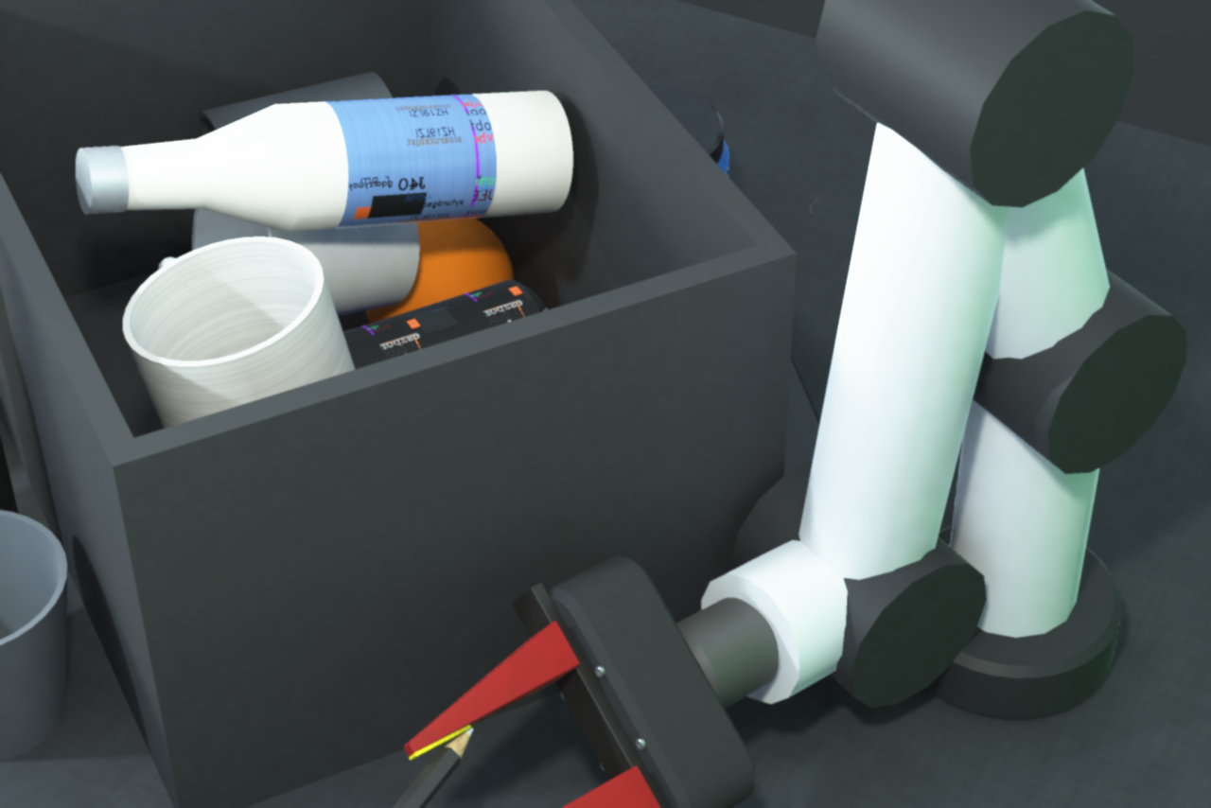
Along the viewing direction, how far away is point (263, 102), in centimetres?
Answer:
127.0 cm
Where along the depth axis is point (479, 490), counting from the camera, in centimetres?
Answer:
101.6 cm
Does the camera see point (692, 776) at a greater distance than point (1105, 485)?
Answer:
Nope
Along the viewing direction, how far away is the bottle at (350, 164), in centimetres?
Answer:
110.9 cm
